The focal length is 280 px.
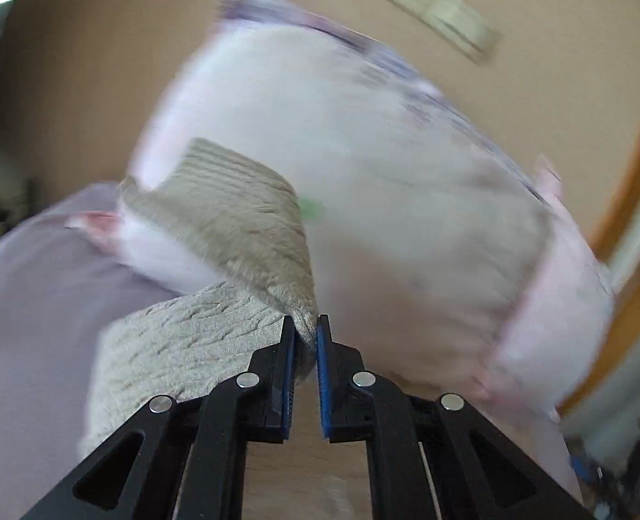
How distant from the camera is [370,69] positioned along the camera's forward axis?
0.257m

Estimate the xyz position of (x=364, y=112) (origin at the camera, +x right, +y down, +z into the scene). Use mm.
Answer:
(45, -144, 251)

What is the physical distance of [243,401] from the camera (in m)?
0.067

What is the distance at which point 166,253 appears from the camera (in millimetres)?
210

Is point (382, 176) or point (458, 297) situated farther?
point (458, 297)

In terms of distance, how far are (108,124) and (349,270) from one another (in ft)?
1.547

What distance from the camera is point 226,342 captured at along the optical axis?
132 mm

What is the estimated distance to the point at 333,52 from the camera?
249 millimetres

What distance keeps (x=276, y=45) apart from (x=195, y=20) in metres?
0.196

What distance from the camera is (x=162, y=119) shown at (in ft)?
0.840

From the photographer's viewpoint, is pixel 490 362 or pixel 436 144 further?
pixel 490 362

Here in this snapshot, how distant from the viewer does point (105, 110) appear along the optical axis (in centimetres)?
33.9

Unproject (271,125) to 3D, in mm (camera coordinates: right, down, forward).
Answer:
(-44, -123, 238)

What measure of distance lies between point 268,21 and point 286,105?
14.4cm

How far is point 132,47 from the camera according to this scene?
0.290m

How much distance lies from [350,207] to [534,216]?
0.300 metres

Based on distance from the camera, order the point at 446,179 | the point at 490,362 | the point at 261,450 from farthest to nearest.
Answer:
the point at 490,362, the point at 446,179, the point at 261,450

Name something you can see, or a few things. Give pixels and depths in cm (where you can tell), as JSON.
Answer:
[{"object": "sleeve", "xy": [244, 221]}, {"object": "cream cable-knit sweater", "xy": [197, 346]}, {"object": "wall switch plate", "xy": [435, 9]}, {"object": "lilac bedsheet", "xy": [22, 323]}, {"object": "pale pink pillow", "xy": [377, 161], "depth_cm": 25.9}]
